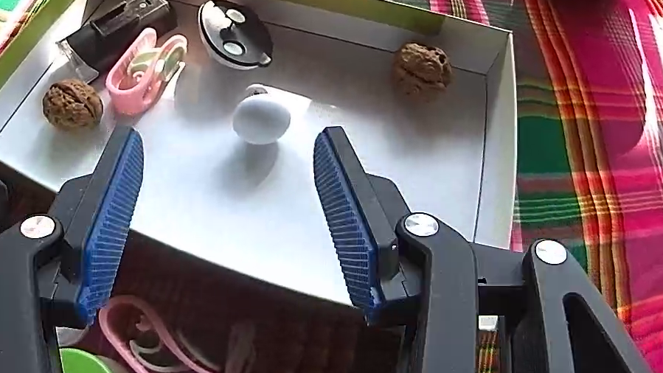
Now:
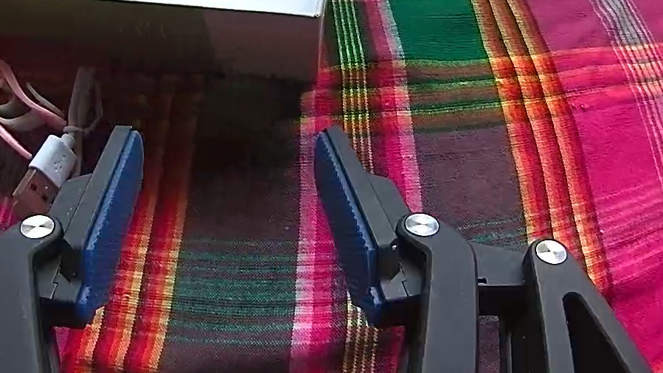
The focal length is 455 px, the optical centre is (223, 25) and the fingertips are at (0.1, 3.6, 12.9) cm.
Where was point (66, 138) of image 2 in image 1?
out of view
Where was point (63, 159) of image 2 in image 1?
out of view
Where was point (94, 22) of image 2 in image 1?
[246, 279]
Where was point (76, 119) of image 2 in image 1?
out of view
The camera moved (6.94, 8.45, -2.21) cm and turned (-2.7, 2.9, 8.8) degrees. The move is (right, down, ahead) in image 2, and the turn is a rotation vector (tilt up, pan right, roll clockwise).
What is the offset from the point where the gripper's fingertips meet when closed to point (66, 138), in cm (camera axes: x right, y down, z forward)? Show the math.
Same point in image 1: out of view, so can't triangulate
Estimated depth ≈ 15.1 cm
Right of the camera ≈ -5.6 cm
Down from the camera ≈ 4.0 cm
From the fingertips = (right, down, depth) - fingertips = (-5.6, 4.0, 15.1) - (0.1, 3.6, 12.9) = (-5.7, 0.4, 2.2) cm
If I closed now, would that point be between the fingertips? no
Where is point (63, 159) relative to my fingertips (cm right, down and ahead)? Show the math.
Same point in image 1: out of view, so can't triangulate
Estimated depth ≈ 14.3 cm
Right of the camera ≈ -5.4 cm
Down from the camera ≈ 4.6 cm
From the fingertips = (right, down, depth) - fingertips = (-5.4, 4.6, 14.3) - (0.1, 3.6, 12.9) = (-5.5, 1.0, 1.4) cm
If I closed now, would that point be between the fingertips? no
